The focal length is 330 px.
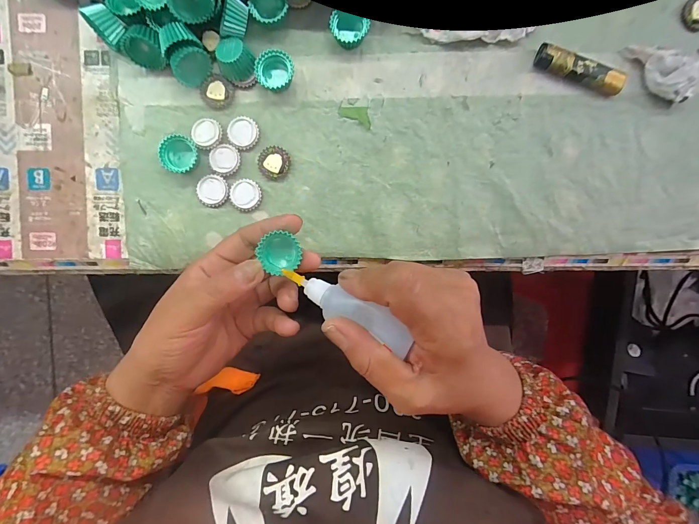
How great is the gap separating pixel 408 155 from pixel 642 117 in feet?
0.72

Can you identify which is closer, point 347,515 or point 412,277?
point 412,277

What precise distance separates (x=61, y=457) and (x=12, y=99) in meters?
0.30

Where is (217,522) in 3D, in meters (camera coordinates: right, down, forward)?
(-0.080, 0.158, 0.199)

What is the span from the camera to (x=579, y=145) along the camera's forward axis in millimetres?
300

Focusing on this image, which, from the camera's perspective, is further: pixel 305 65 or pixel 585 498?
pixel 305 65

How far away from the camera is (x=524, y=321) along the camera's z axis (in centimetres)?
110.7

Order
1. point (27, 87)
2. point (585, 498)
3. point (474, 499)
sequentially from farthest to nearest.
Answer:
point (27, 87) > point (585, 498) > point (474, 499)

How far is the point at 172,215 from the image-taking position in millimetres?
295

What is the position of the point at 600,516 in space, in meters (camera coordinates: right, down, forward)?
(0.182, 0.185, 0.239)

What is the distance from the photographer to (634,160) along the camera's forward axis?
0.30 m

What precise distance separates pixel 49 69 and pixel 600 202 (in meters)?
0.51

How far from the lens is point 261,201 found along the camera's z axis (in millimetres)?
297

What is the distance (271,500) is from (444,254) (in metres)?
0.23

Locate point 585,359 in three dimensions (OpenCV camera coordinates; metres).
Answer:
(0.401, 0.165, 0.559)

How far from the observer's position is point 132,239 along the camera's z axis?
29.3cm

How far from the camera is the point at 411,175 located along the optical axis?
11.77 inches

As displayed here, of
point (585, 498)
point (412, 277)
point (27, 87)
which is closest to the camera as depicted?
point (412, 277)

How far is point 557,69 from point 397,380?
0.30 meters

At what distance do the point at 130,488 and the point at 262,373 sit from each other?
137mm

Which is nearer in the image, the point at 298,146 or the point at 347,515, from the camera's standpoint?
the point at 347,515

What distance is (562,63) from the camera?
0.29 m

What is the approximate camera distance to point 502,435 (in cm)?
22.8
